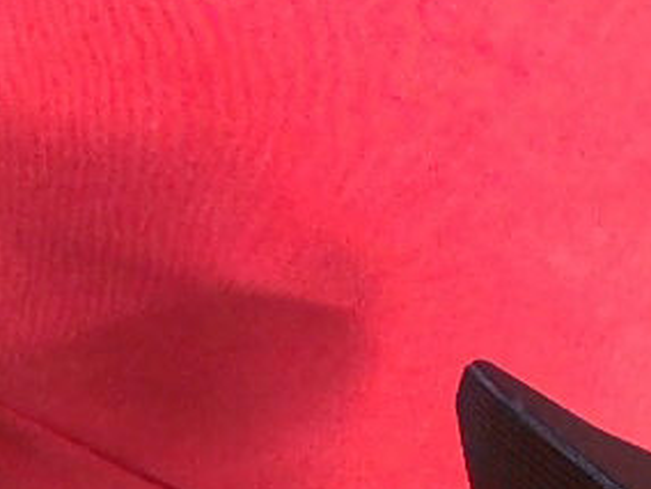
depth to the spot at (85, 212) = 14.6 cm
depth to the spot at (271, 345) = 16.2 cm
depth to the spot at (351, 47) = 15.6 cm
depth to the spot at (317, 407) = 16.8 cm
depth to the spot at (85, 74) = 14.2 cm
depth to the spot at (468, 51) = 16.3 cm
